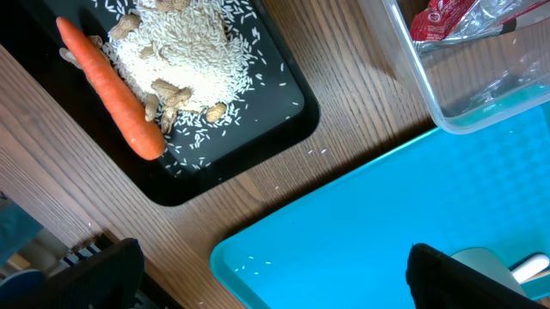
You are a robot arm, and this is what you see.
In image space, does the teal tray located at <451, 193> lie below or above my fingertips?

In the image, the teal tray located at <451, 193> is above the fingertips.

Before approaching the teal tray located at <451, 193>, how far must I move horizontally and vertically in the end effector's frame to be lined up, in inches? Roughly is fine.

Go 8 in right and 4 in down.

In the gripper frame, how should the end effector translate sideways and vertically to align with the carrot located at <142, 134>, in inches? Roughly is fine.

You'd move 5 in left and 1 in down.

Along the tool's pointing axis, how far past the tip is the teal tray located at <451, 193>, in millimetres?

Around 191 mm forward.

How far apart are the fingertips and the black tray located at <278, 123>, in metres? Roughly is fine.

The gap is 0.19 m.

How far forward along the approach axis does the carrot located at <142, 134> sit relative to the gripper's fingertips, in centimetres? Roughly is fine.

Estimated 17 cm.

